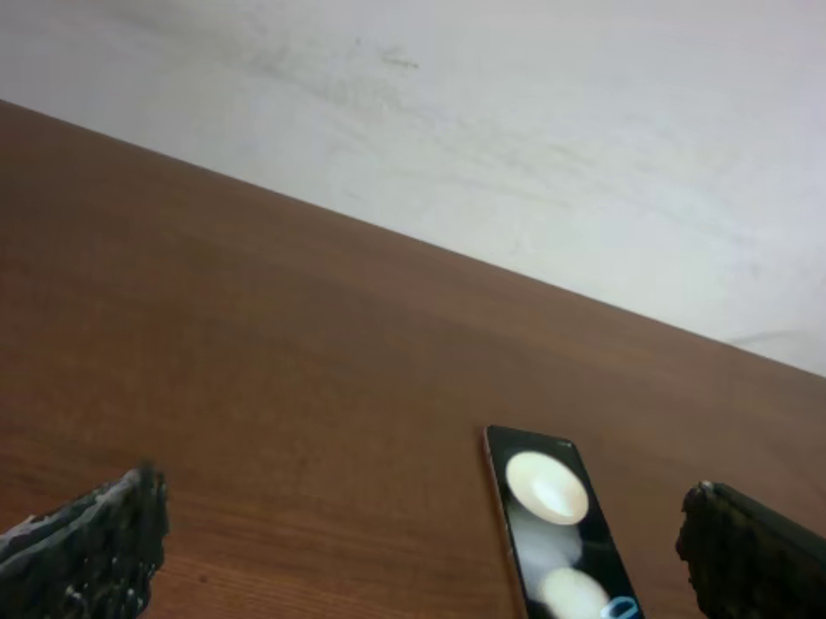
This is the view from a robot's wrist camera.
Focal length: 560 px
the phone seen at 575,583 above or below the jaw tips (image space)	below
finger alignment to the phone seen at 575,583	right 76 mm, down 192 mm
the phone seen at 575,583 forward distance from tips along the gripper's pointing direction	134 mm
